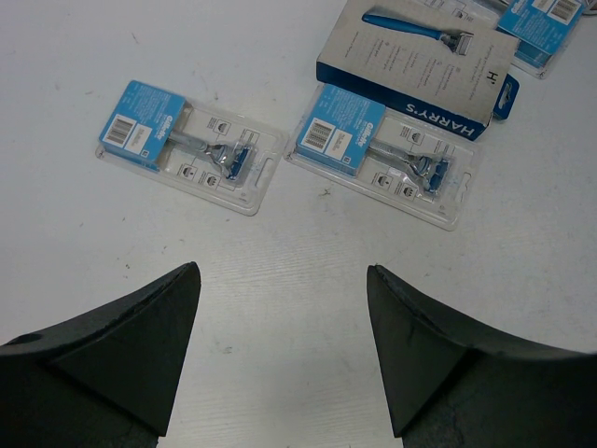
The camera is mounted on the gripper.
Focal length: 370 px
distance camera the spot at (342, 245) Approx. 37.2 cm
Which is nearer to the camera, would you say: the spot at (21, 118) or the spot at (101, 424)? The spot at (101, 424)
Is the spot at (71, 107) nearer the camera than the spot at (419, 280), or is it the reverse? The spot at (419, 280)
Looking at this photo, what's the depth of the spot at (211, 111)? Approx. 40.8 cm
Can you tell how far the spot at (237, 175) is from the camera? Approx. 38.3 cm
how far apart the spot at (419, 280) and the spot at (101, 424) Approx. 32.9 cm
